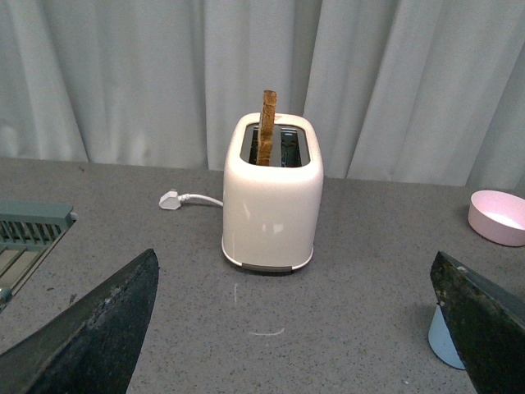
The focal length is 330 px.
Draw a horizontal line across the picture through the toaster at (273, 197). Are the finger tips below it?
yes
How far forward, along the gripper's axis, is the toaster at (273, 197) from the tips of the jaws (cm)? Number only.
26.6
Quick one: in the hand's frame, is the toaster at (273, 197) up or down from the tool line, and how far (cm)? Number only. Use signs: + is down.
12.6
